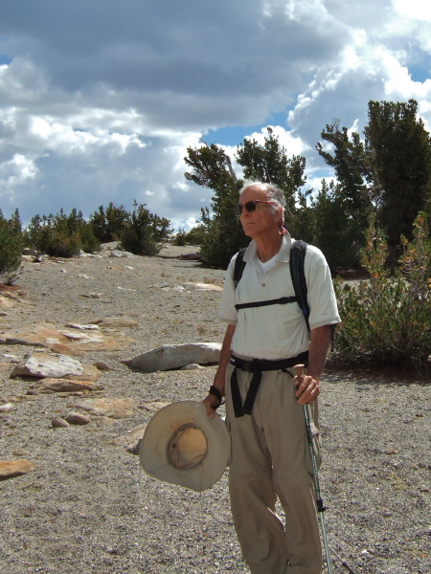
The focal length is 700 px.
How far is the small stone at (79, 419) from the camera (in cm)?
516.0
